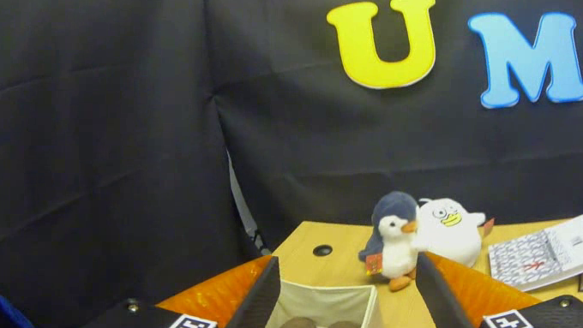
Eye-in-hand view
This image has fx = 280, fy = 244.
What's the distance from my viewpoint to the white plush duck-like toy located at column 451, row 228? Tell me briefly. About 47.1 cm from the camera.
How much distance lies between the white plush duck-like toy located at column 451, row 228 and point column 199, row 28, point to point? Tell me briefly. Approximately 106.3 cm.
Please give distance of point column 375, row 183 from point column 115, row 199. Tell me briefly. Best guess: 78.4 cm.
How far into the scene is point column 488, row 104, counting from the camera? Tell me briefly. About 60.8 cm from the camera.
